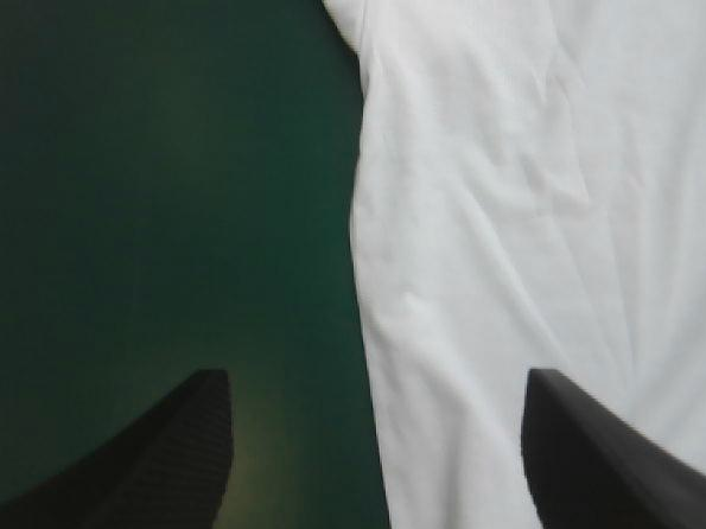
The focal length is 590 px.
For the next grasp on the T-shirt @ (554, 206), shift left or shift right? Right
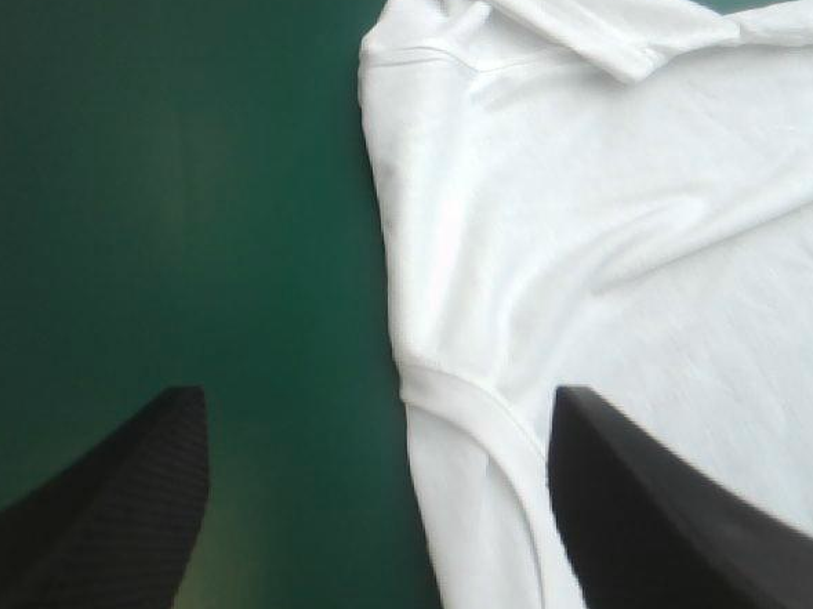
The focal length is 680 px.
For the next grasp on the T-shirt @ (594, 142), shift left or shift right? Right
